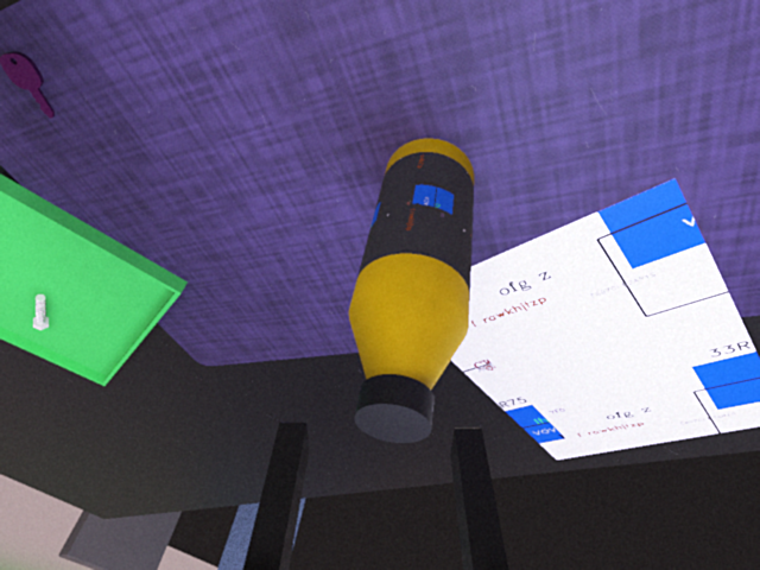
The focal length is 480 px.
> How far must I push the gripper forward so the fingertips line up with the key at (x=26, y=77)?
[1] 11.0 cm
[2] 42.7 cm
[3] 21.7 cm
[3] 21.7 cm
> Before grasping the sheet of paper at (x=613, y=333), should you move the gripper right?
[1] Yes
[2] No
[1] Yes
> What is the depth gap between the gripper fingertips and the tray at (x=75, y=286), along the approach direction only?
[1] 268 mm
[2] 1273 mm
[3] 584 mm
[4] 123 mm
[1] 268 mm
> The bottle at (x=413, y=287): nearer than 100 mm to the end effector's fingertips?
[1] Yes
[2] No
[1] Yes
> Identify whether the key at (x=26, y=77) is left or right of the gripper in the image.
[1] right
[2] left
[2] left
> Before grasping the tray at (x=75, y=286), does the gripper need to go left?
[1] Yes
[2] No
[1] Yes
